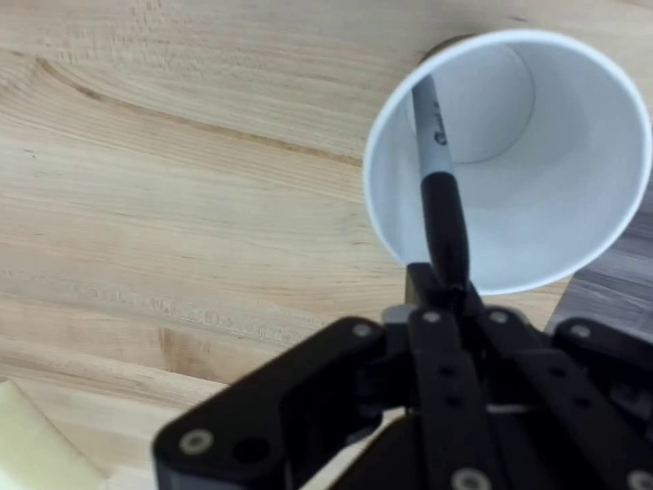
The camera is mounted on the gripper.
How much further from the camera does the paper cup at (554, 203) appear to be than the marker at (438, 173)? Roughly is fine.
0.03 m
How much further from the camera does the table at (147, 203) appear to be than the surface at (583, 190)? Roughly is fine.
0.11 m
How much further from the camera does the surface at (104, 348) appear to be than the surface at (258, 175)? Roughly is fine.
0.09 m
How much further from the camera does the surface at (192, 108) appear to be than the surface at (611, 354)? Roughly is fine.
0.16 m
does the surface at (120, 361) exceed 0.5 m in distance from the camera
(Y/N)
N
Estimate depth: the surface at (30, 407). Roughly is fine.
0.41 m
